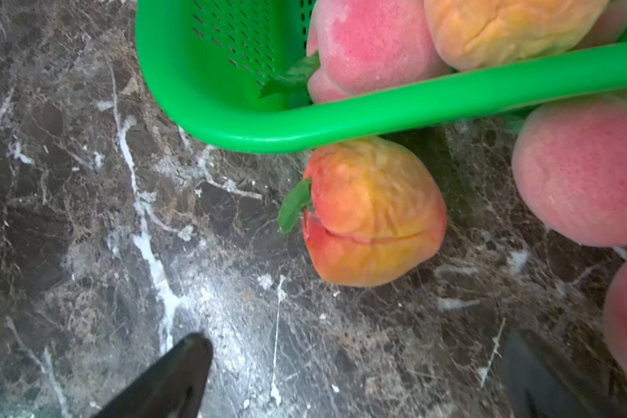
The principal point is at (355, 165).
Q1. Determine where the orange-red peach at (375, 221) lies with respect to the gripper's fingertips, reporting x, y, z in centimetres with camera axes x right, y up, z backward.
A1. (0.6, 2.8, -4.0)

